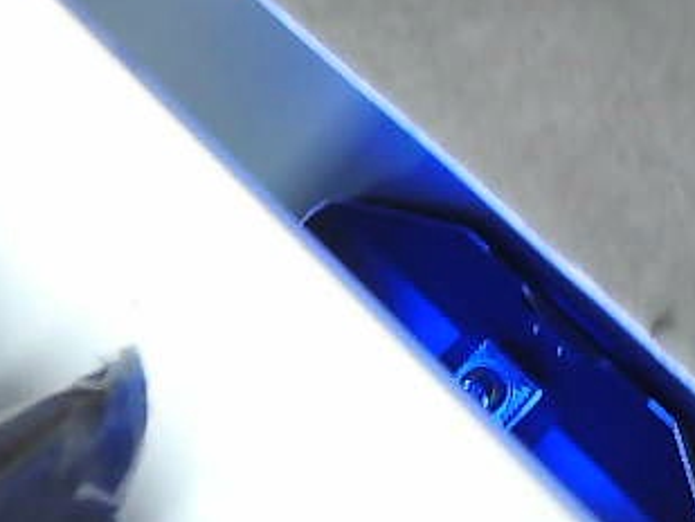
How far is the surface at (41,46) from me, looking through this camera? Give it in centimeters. Approx. 38.1 centimeters
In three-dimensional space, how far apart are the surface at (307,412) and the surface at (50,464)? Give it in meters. Approx. 0.221 meters
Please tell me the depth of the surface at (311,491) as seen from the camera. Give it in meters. Approx. 0.327 meters
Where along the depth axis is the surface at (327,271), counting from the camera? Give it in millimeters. Approx. 333 millimeters
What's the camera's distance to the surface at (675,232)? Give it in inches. Approx. 11.5 inches
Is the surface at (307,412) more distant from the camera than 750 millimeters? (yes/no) No
